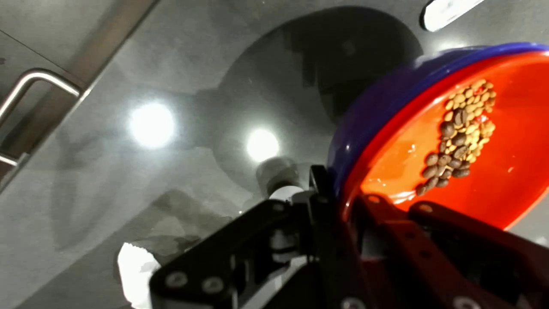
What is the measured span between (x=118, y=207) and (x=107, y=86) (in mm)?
92

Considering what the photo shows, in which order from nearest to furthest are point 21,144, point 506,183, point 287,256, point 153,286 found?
1. point 153,286
2. point 287,256
3. point 506,183
4. point 21,144

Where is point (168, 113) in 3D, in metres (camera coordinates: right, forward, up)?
(-0.063, 0.187, 0.025)

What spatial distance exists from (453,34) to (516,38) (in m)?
0.053

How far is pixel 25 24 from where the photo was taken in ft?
2.935

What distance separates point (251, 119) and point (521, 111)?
0.150 m

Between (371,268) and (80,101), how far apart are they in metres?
0.167

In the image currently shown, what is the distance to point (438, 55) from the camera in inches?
4.98

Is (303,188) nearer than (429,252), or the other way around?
(429,252)

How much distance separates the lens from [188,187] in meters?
0.226

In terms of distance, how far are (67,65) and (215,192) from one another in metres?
1.002

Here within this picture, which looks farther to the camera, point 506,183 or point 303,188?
point 303,188

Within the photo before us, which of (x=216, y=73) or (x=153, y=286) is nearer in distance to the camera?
(x=153, y=286)

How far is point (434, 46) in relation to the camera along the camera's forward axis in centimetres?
20.8

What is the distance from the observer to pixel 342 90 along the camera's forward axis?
0.684 ft

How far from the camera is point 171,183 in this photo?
22.0 centimetres

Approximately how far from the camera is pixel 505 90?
0.524 feet

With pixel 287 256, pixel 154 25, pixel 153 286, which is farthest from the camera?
pixel 154 25

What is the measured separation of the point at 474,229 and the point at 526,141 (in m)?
0.099

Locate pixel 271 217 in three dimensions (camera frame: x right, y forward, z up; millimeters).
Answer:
(-1, 113, -23)

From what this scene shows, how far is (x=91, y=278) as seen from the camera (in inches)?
10.15

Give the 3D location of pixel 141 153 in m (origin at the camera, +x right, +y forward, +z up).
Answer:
(-0.084, 0.200, 0.001)

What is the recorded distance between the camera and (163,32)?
0.527 ft
